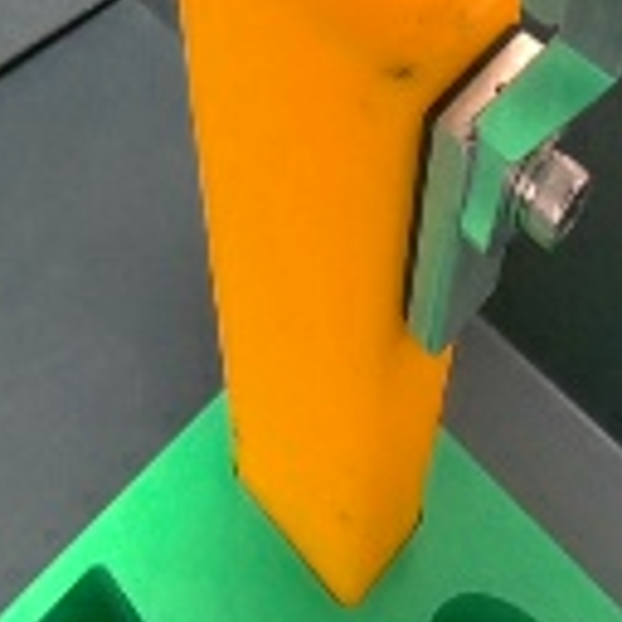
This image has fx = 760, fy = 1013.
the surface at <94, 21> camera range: 0.431 meters
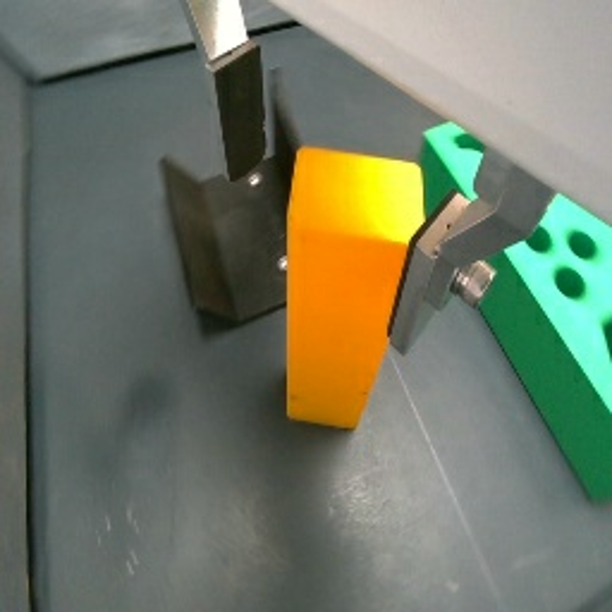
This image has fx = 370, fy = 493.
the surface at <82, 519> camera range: 0.229 meters
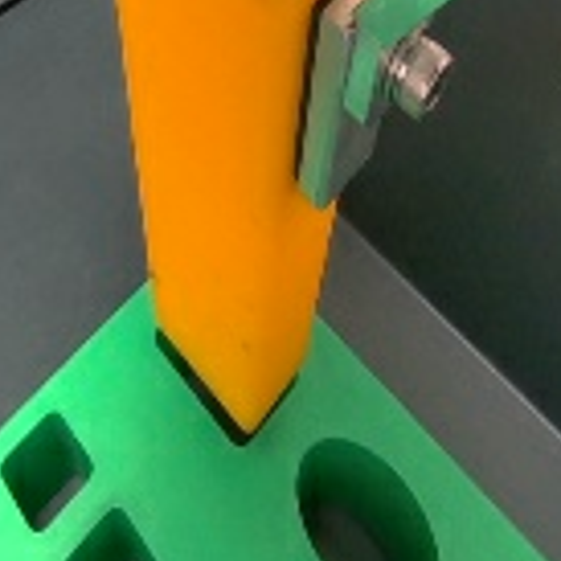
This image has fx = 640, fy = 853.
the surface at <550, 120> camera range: 0.274 meters
